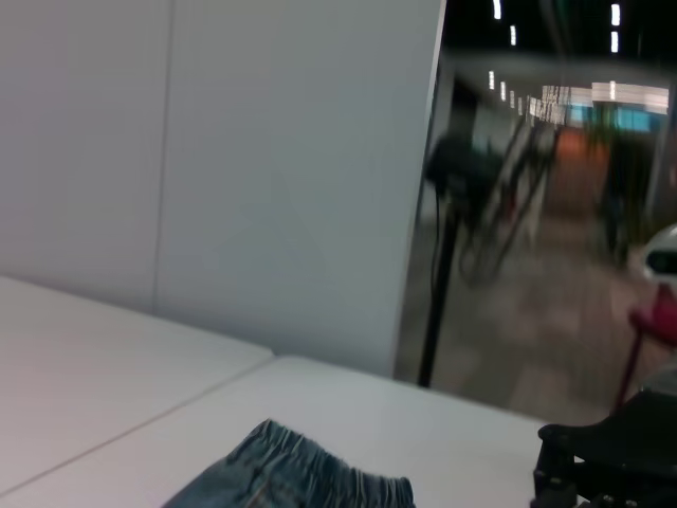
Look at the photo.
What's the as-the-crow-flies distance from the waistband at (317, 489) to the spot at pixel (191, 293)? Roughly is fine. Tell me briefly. Roughly 0.62 metres.
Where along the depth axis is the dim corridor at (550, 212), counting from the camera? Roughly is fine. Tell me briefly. About 3.79 metres from the camera.
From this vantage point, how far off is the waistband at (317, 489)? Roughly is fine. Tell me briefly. Approximately 0.40 metres.
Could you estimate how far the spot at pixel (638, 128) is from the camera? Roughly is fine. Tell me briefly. 3.58 metres.
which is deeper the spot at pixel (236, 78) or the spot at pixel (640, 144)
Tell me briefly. My answer is the spot at pixel (640, 144).
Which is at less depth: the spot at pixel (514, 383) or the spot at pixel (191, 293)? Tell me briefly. The spot at pixel (191, 293) is closer to the camera.
